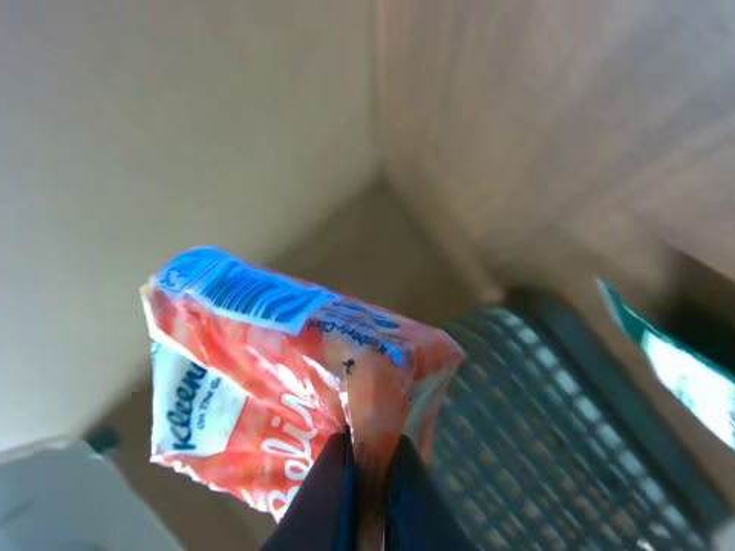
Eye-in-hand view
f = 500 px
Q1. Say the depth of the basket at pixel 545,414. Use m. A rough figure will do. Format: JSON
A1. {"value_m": 0.51}

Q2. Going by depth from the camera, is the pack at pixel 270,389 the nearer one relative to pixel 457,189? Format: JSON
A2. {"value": true}

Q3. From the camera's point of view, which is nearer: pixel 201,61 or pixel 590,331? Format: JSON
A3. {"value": "pixel 201,61"}

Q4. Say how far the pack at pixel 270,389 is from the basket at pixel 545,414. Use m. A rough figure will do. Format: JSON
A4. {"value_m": 0.47}

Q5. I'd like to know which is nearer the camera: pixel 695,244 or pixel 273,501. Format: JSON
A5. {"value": "pixel 273,501"}

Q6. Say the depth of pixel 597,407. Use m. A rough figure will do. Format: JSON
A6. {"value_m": 0.51}

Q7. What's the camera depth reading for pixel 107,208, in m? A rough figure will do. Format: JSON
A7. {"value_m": 0.41}

